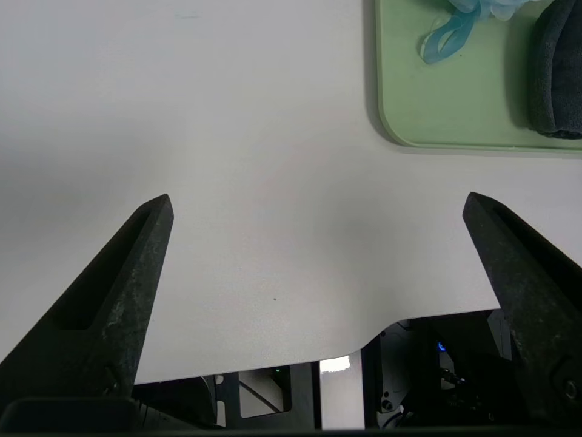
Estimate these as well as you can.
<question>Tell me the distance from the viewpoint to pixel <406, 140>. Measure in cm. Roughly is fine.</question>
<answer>33</answer>
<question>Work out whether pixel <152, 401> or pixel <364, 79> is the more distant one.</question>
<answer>pixel <364, 79></answer>
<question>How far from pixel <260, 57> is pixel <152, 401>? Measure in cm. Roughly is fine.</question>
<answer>27</answer>
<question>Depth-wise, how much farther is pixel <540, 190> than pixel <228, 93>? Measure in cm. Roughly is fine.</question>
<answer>8</answer>
